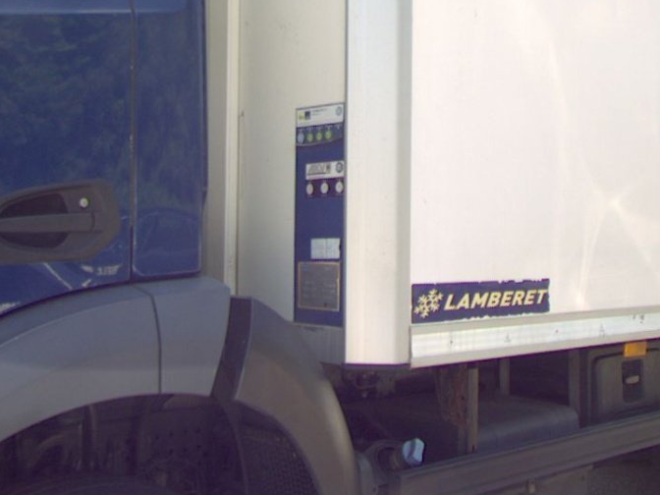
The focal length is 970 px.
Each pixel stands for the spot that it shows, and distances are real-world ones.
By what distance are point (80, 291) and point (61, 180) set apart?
0.70ft

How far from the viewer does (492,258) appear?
263cm

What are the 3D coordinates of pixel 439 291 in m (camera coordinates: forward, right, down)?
(2.44, 0.27, 0.10)

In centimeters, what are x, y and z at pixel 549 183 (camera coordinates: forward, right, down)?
(281, 63, -18)

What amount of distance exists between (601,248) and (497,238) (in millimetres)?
492

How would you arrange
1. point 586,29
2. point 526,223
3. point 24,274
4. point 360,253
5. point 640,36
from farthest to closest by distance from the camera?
point 640,36, point 586,29, point 526,223, point 360,253, point 24,274

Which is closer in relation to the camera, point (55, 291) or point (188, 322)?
point (55, 291)

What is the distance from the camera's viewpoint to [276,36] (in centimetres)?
281

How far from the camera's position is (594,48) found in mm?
2967

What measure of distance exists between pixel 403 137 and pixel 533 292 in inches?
24.6

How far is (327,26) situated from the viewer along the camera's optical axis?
104 inches

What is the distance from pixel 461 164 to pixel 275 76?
65 cm

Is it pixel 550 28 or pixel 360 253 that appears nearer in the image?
pixel 360 253

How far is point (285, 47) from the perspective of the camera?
2793 millimetres

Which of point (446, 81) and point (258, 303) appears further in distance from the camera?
point (258, 303)

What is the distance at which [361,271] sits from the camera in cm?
250

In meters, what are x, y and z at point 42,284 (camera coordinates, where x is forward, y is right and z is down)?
(1.84, -0.55, 0.07)

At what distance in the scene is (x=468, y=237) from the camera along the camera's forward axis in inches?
102

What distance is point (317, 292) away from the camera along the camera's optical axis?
2737 millimetres

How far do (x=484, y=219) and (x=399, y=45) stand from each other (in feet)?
1.66

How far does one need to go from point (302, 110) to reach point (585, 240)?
933 millimetres

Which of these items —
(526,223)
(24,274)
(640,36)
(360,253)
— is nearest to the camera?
(24,274)

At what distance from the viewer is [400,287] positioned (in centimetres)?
240
